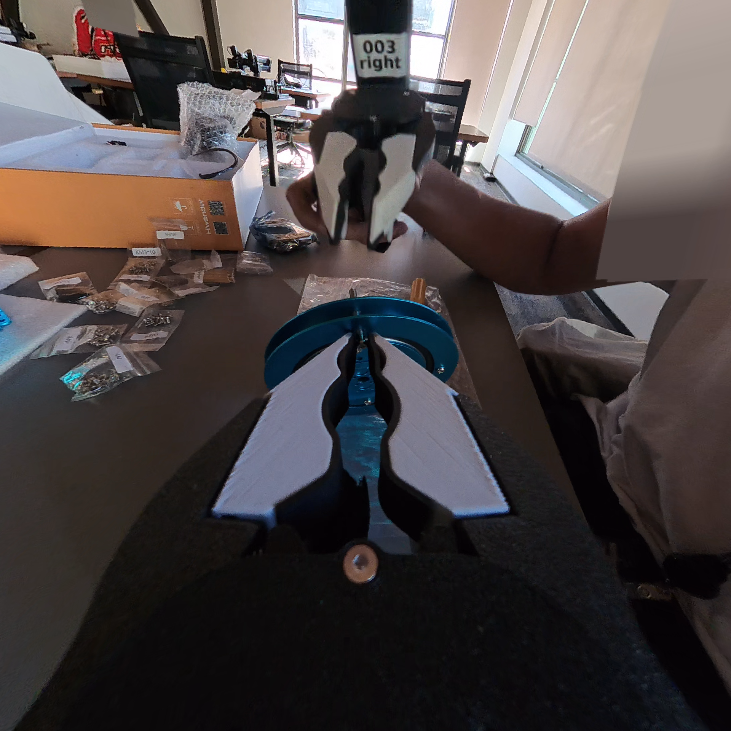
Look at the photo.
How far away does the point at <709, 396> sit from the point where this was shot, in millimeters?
242 millimeters
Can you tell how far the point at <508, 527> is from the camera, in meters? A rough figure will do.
0.06 meters
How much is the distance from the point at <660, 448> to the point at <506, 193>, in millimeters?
4754 millimeters
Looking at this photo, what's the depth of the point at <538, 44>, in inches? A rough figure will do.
149 inches
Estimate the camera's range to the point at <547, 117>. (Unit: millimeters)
3288 millimeters
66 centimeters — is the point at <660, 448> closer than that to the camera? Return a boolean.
true
